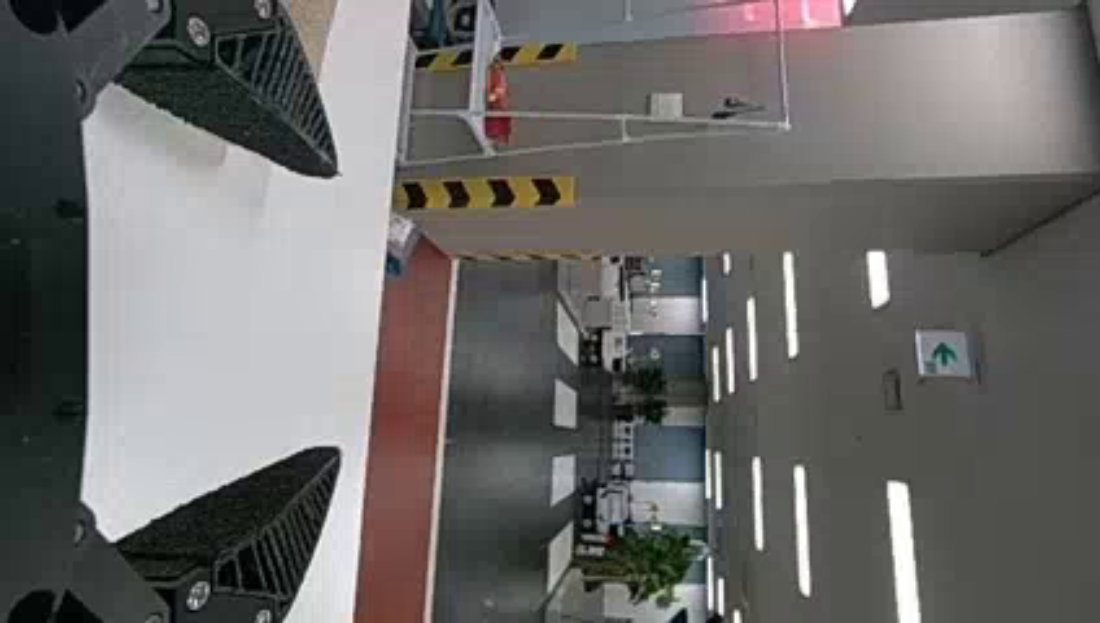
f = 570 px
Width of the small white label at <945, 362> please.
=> Somewhere near 23.5 cm.
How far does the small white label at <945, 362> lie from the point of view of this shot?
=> 273.5 cm, roughly.
